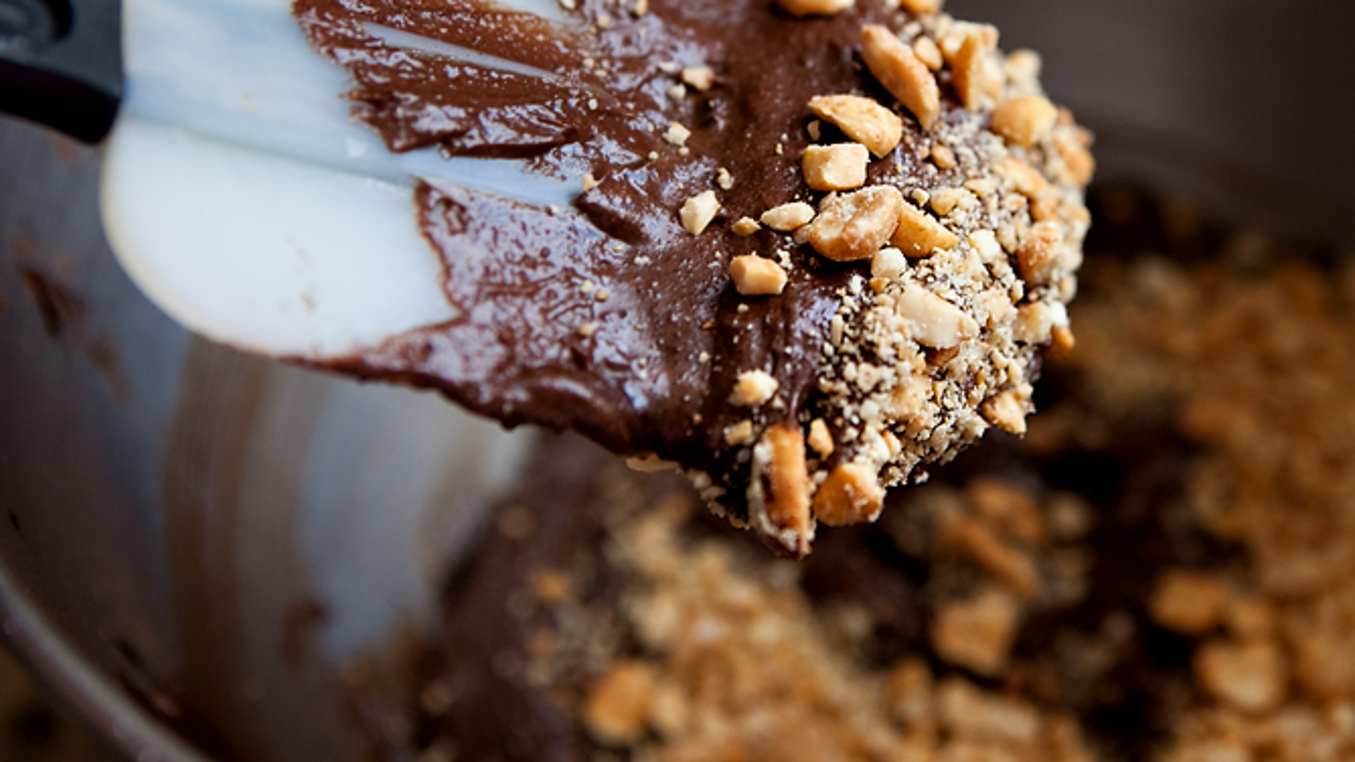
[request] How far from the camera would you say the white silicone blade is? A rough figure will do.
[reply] ~20 cm
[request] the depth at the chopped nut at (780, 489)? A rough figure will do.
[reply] ~19 cm
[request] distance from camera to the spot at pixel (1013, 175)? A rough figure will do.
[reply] ~22 cm
